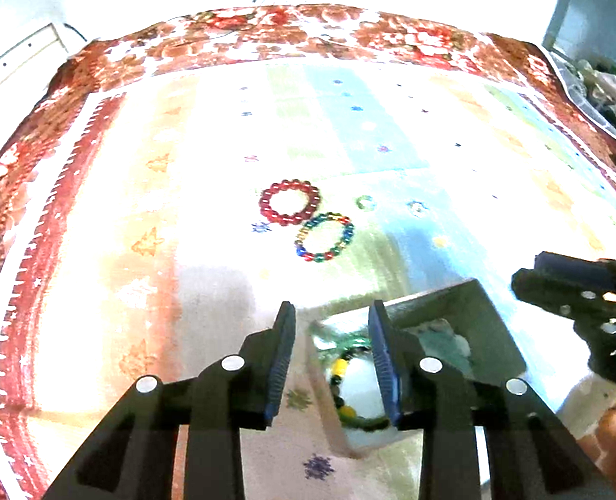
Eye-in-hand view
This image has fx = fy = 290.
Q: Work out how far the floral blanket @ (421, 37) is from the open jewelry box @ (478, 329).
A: Just about 95.3 centimeters.
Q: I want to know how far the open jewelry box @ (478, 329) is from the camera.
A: The open jewelry box @ (478, 329) sits about 20.7 centimeters away.
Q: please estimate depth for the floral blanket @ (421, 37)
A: It's roughly 71.7 centimeters from the lens.
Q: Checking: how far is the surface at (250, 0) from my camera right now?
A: The camera is 72.1 centimeters from the surface at (250, 0).
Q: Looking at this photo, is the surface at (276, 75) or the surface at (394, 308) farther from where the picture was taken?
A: Looks like the surface at (276, 75).
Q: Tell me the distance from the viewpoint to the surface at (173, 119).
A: That's 42.9 centimeters.
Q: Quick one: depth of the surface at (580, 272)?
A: Estimated at 10.7 centimeters.
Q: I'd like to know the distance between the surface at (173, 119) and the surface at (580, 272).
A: approx 55.6 centimeters
